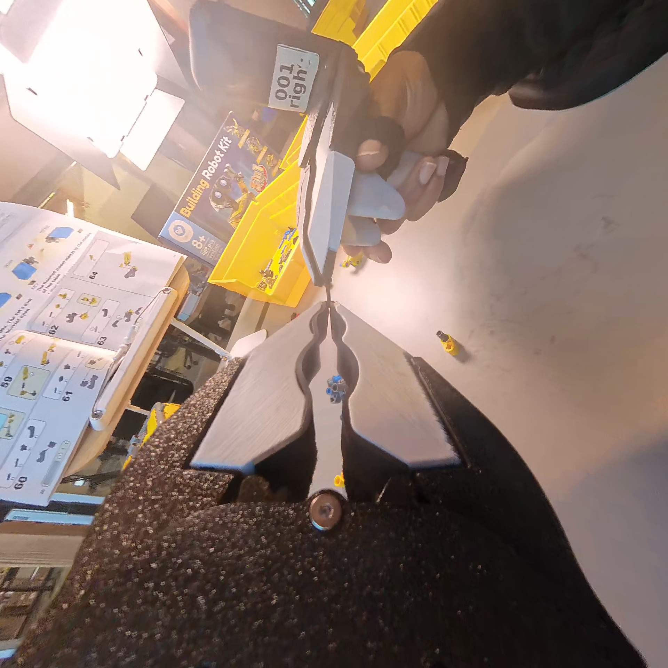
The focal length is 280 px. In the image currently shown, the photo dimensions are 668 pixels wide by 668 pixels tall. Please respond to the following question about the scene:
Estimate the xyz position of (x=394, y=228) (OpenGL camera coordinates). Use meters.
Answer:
(0.049, 0.087, -0.230)

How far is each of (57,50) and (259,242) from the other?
0.400 meters

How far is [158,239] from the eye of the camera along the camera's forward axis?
0.591m

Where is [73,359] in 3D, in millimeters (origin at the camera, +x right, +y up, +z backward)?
(-328, -32, -352)

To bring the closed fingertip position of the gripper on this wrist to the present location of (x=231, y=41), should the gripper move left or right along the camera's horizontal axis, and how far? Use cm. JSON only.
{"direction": "left", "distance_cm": 6.2}

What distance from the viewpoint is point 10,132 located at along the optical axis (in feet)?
9.145

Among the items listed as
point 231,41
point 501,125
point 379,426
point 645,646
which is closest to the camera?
point 379,426

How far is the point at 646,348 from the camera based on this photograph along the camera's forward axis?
12.6 centimetres

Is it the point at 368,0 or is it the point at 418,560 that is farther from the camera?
the point at 368,0

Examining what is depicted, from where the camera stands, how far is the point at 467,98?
0.648 feet

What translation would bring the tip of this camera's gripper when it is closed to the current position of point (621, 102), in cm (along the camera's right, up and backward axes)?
(19.0, 13.9, -3.2)

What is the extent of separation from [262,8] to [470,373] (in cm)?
409.3

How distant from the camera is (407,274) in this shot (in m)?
0.276

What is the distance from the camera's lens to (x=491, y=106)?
11.17 inches

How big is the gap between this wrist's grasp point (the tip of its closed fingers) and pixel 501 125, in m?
0.268

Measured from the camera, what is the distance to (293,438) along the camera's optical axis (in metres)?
0.069

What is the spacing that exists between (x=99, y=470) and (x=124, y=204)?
397.8 centimetres

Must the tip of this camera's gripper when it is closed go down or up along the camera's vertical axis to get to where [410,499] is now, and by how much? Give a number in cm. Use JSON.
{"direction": "down", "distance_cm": 4.8}

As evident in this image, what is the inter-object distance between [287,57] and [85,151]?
0.570 meters

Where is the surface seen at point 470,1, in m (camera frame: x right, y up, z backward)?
(0.086, 0.209, -0.176)

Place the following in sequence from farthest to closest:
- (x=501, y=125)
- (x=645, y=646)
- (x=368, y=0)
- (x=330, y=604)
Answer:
(x=368, y=0) > (x=501, y=125) > (x=645, y=646) > (x=330, y=604)

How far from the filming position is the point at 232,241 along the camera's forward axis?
0.623 meters

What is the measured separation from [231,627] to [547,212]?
254 millimetres

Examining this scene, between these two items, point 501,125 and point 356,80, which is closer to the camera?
point 356,80

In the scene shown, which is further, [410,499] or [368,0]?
[368,0]

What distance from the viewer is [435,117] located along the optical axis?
0.196 meters

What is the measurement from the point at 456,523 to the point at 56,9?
70.5 cm
